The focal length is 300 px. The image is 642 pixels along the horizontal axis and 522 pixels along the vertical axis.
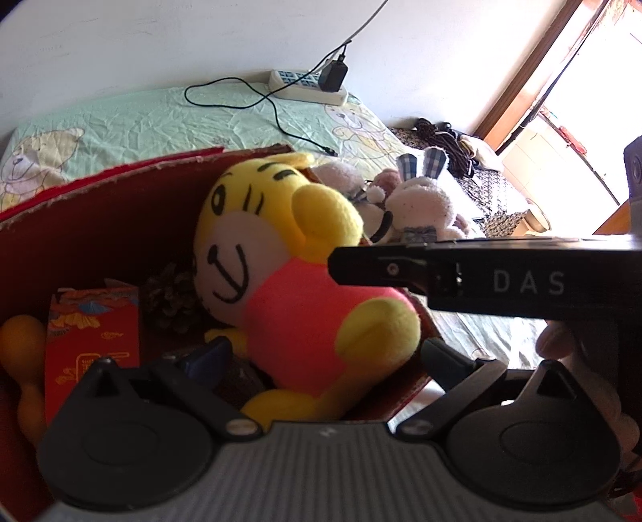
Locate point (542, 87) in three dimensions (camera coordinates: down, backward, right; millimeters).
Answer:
(-960, -1075, 1132)

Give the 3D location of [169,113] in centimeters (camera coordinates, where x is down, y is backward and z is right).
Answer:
(-25.3, -39.5, -26.5)

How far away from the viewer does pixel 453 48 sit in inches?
28.38

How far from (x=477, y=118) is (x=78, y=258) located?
4.957 feet

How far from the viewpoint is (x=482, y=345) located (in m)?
0.35

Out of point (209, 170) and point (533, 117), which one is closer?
point (209, 170)

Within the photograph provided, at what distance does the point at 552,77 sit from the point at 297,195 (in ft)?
5.82

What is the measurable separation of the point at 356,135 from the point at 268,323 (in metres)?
0.49

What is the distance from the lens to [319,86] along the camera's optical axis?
0.56m

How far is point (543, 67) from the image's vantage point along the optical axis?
0.92 m

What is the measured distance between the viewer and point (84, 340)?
0.497ft

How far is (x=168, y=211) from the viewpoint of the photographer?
0.609 feet

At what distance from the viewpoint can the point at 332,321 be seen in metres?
0.14

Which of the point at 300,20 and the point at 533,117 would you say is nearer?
the point at 300,20

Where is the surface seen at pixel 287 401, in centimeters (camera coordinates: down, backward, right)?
(7.4, -15.3, -2.4)

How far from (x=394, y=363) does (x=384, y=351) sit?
0.034 feet

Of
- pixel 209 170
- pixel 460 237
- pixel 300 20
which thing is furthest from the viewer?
pixel 300 20

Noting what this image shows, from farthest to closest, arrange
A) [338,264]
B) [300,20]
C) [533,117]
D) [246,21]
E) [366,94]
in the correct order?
[533,117], [366,94], [300,20], [246,21], [338,264]

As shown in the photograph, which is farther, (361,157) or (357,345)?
(361,157)

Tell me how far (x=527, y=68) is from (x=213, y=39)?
1.34m

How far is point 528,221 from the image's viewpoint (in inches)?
78.42

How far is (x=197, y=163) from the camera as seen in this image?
0.17 metres

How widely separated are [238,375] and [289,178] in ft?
0.42
